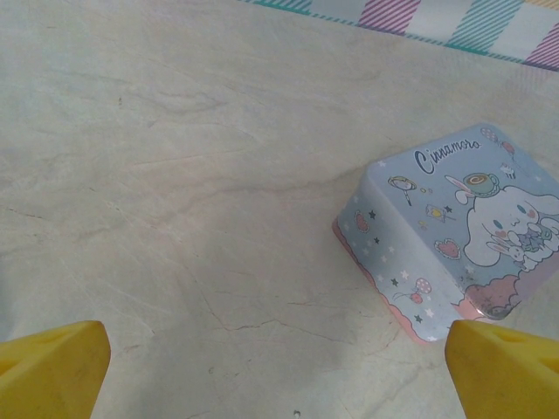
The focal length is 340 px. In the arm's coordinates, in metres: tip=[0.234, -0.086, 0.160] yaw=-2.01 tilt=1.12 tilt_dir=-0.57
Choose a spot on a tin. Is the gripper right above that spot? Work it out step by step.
Tin: at (454, 236)
Spot straight below the gripper: (216, 410)
Gap right in the image ≈ 0.142 m
Gap up in the image ≈ 0.095 m
Image right, in the arm's axes = (cos(yaw), sin(yaw)) = (cos(-2.01), sin(-2.01)) = (-0.425, -0.905)
Image up, in the arm's axes = (-sin(yaw), cos(yaw)) = (0.905, -0.425)
Move = gap right · image right + gap up · image up = 0.142 · (-0.425, -0.905) + 0.095 · (0.905, -0.425) = (0.026, -0.169) m
Goal = tip + move = (0.234, -0.086) + (0.026, -0.169) = (0.260, -0.255) m
Length of the move = √(0.026² + (-0.169)²) = 0.171 m
Lined up (within 0.02 m)? 0.171 ≥ 0.02, so no
